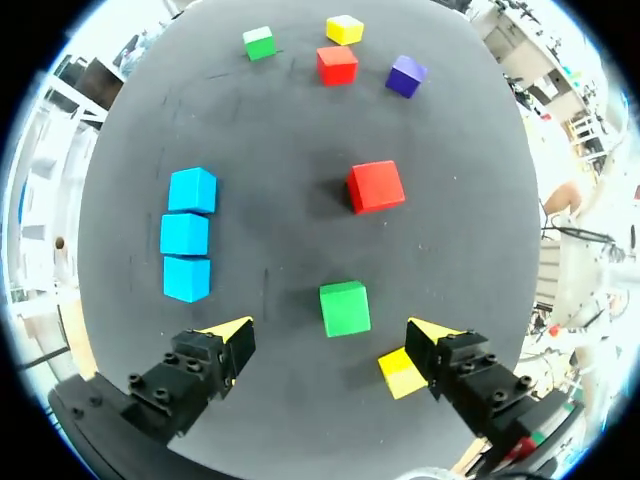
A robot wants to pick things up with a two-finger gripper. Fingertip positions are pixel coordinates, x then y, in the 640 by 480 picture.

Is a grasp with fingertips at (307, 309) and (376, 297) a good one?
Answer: Yes

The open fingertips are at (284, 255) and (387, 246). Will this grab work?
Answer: No

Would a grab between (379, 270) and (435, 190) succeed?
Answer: No

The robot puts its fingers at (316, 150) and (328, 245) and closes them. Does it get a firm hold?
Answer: No

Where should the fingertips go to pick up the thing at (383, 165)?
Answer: [[325, 168], [413, 215]]

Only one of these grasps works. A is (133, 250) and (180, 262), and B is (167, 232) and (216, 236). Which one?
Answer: B

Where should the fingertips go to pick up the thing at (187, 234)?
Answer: [[163, 255], [224, 259]]

